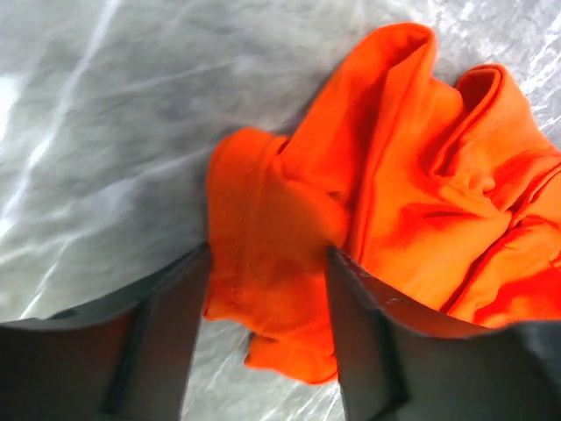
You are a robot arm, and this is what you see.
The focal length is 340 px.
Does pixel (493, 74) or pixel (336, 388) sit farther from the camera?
Pixel (336, 388) is deeper.
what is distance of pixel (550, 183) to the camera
199 mm.
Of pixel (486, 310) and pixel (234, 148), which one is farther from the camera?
Probably pixel (486, 310).
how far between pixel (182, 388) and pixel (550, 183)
approx 222 mm
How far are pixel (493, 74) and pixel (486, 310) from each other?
Straight line: 149 mm.
